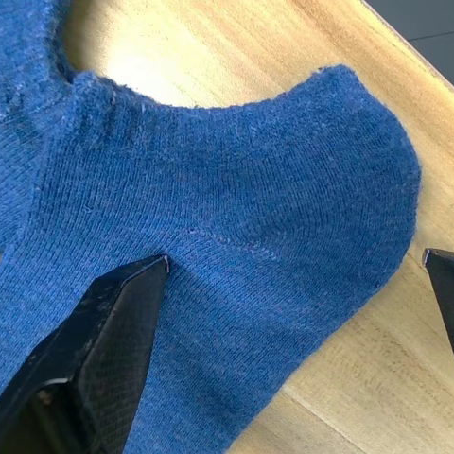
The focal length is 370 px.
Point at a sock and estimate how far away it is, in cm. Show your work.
Pixel: (276, 202)
Edges: (2, 259), (401, 259)
Span in the image = 401 − 2 = 399 px
True span ≈ 11.0 cm
Depth = focal length × true span ÷ span in the image = 370 × 11.0 ÷ 399 = 10.2 cm
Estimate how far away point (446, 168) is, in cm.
10.9
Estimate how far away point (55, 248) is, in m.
0.095
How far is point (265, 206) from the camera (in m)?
0.097
